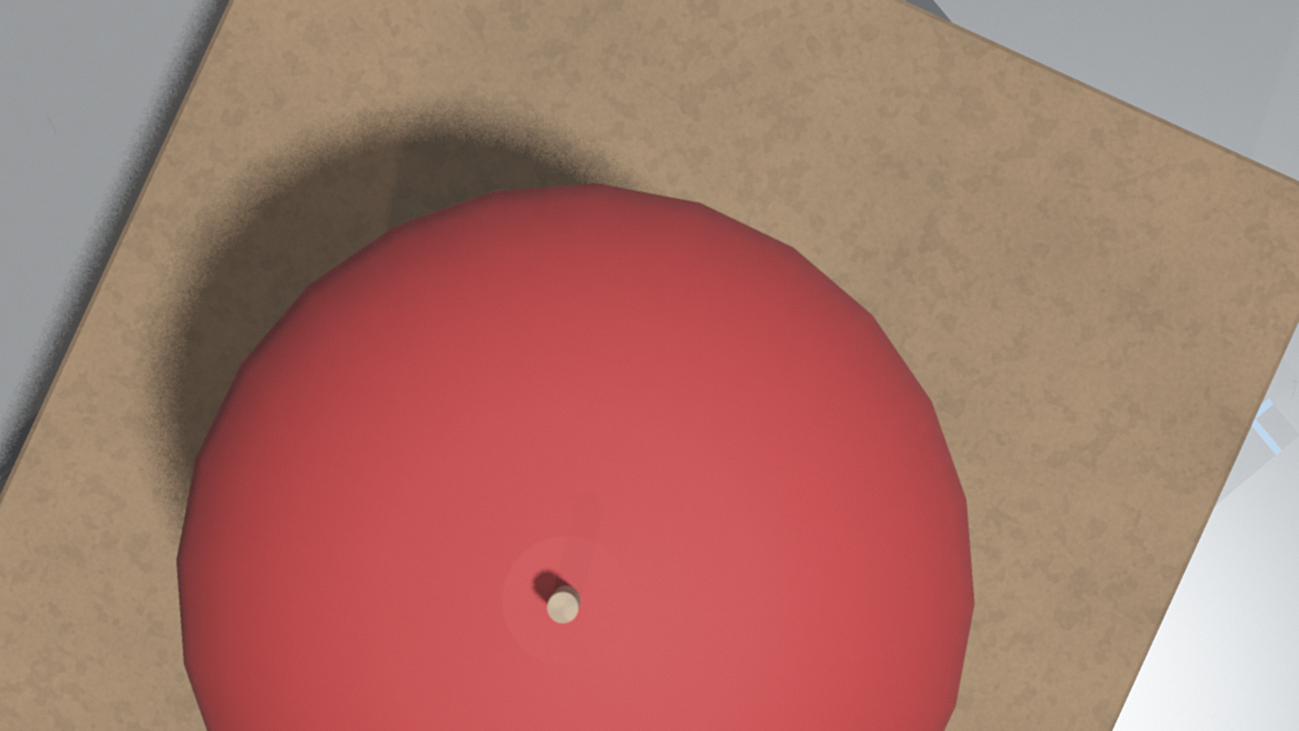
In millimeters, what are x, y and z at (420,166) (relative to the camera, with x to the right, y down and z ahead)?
(-33, -29, 434)

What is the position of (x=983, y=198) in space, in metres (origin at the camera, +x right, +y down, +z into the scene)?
(0.048, -0.024, 0.434)

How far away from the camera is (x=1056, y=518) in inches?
17.03

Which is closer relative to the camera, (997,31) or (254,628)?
(254,628)

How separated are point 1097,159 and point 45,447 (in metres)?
0.158

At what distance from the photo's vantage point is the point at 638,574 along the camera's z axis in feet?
0.830

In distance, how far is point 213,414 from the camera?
1.420ft

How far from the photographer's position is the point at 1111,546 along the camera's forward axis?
43.2 cm

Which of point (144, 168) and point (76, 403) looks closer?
point (76, 403)

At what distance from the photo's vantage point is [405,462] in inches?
10.09

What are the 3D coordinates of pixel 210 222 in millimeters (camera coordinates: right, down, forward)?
(-64, -21, 433)

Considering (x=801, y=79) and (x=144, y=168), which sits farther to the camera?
(x=144, y=168)

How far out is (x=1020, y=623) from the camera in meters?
0.432

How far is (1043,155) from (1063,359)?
0.030 metres

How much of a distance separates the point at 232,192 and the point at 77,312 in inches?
4.33

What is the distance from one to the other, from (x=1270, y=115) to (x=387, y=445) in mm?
312

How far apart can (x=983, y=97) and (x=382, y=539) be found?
0.200m

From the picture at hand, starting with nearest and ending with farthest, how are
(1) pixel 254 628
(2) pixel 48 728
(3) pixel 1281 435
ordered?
(1) pixel 254 628
(2) pixel 48 728
(3) pixel 1281 435

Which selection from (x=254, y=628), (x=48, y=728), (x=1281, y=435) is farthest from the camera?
(x=1281, y=435)

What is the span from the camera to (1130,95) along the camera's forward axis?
1.755 ft

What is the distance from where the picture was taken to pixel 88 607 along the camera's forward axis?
1.418 feet

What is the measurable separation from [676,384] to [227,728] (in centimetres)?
5.3

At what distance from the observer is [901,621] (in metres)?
0.264
